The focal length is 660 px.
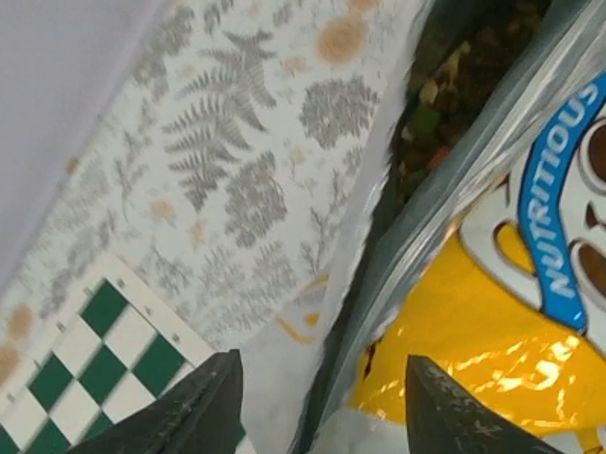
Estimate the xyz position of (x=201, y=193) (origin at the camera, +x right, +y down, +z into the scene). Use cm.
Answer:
(-7.9, -2.5, 52.2)

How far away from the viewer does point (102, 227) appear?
55.4cm

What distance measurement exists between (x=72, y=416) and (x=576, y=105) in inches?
17.15

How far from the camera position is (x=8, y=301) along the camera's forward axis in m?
0.57

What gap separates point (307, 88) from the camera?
1.678 feet

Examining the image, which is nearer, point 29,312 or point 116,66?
point 29,312

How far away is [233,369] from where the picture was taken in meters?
0.13

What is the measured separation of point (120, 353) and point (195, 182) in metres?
0.14

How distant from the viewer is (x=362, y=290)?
140 mm

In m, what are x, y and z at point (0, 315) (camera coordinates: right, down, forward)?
(-0.262, 0.077, 0.571)

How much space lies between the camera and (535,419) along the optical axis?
6.74 inches

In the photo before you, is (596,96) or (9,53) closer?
(596,96)

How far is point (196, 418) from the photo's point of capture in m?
0.10

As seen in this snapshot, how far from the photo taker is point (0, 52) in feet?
1.73

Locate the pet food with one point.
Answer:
[438,73]

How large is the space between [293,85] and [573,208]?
1.106ft

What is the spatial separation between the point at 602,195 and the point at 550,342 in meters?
0.07

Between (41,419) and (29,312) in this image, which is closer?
(41,419)
